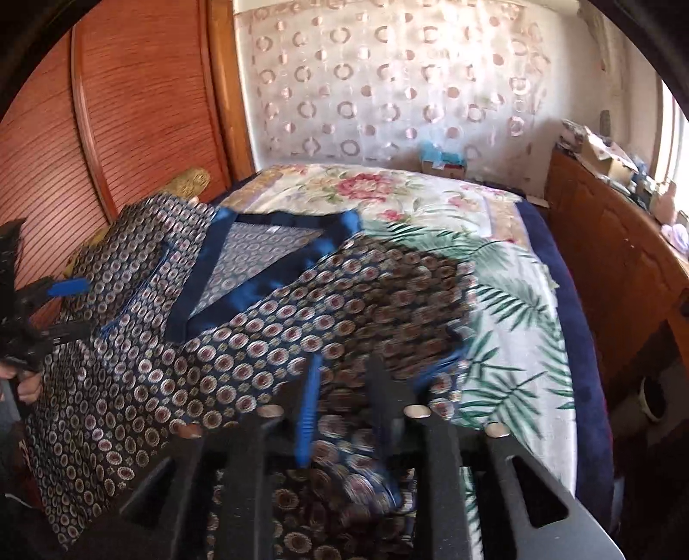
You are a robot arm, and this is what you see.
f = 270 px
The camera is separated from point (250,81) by 165 centimetres.
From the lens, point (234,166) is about 129 centimetres away.
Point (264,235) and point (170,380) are 21 centimetres apart.
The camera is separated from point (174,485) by 4 centimetres.
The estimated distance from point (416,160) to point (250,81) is 156 centimetres.
